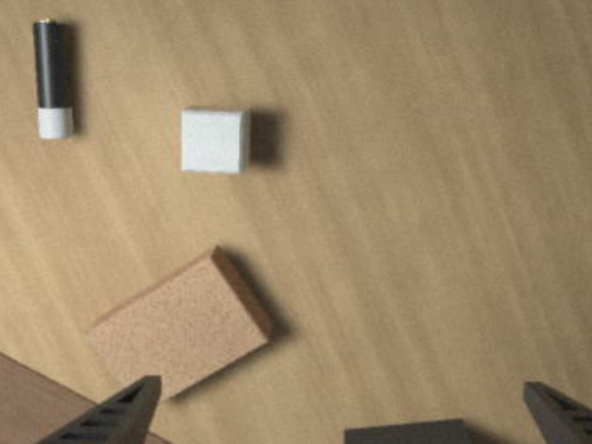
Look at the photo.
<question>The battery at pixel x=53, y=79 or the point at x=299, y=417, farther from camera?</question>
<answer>point at x=299, y=417</answer>
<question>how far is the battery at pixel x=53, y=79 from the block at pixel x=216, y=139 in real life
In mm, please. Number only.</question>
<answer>78</answer>
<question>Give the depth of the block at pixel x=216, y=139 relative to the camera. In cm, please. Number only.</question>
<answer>28.5</answer>
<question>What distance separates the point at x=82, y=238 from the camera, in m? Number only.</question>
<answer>0.327</answer>
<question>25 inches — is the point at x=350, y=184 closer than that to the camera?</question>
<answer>yes</answer>
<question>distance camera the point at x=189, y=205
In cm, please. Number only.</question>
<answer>32.0</answer>
